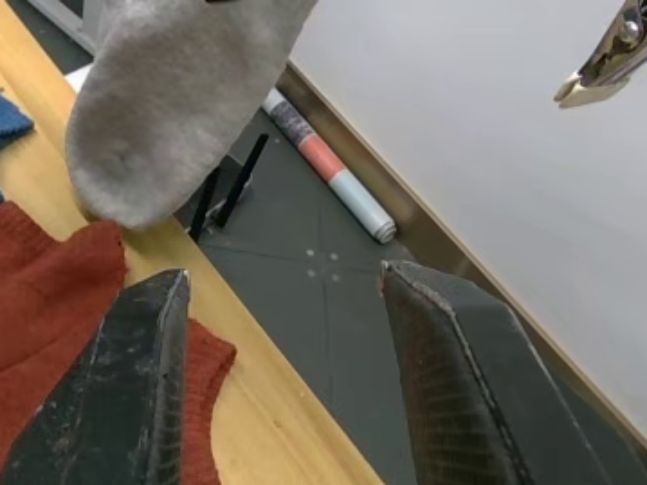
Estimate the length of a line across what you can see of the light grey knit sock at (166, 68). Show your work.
Actual size ≈ 7.9 cm
Edge pixels: (103, 38), (255, 110)
Size in pixels = √((255 - 103)² + (110 - 38)²) = 168 px
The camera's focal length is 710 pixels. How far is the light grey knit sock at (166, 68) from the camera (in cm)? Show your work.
Depth = focal length · actual size / size in pixels = 710 · 7.9 / 168 = 33.4 cm
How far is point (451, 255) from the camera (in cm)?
124.6
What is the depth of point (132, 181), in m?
0.363
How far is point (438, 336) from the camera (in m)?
0.077
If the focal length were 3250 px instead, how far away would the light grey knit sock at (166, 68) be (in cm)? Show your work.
Depth = focal length · actual size / size in pixels = 3250 · 7.9 / 168 = 152.8 cm
